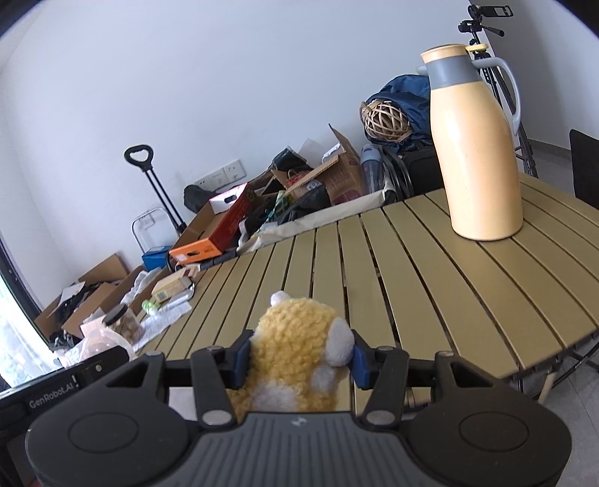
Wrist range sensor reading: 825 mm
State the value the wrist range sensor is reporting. 825 mm
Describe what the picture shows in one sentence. A black gripper holds a fluffy yellow and white plush object in front of a slatted tan table with a cream jug on it, with cluttered boxes and bags along a white wall behind.
In the actual world, point [505, 358] is how far from the wrapper located at [101, 343] (millimeters)? Roughly is fine. 380 millimeters.
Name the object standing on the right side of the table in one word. Jug
depth of the wrapper located at [101, 343]
[millimeters] Roughly is fine. 184 millimeters.
